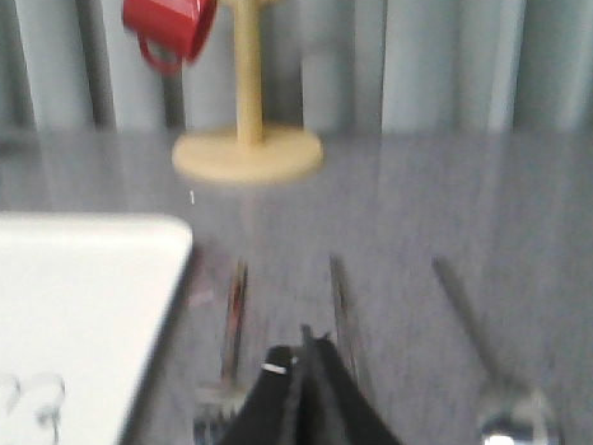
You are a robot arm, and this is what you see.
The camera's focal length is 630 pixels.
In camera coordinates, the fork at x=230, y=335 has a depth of 13.7 inches.
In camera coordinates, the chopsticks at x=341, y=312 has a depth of 14.5 inches.
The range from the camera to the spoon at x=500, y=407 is 11.6 inches.
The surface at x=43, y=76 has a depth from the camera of 27.6 inches.
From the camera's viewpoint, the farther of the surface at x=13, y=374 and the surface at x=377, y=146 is the surface at x=377, y=146.
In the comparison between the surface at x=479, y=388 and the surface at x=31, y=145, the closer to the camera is the surface at x=479, y=388.
